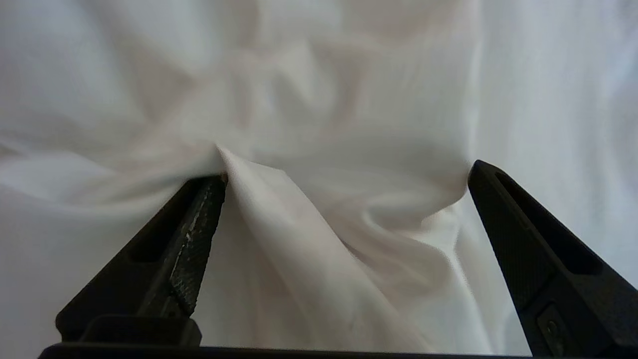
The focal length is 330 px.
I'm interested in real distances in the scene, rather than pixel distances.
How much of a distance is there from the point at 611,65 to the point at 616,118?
0.034 metres

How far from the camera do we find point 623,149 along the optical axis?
0.677 ft

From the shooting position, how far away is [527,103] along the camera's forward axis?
190 mm

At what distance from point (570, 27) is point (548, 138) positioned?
7.3 cm

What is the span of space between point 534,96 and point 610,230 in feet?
0.335

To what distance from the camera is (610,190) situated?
205 mm

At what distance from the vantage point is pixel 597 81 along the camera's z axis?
203mm

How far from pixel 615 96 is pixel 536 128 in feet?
0.206

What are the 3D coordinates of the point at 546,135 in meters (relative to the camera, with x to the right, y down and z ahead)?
(0.134, -0.029, 0.194)

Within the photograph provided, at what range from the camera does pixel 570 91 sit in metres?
0.199

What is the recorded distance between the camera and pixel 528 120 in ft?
0.624

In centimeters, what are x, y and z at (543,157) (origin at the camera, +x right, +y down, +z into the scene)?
(13.2, -1.6, 19.3)

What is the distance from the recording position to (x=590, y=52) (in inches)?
8.03

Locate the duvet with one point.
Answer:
(319,239)

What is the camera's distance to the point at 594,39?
0.673 feet
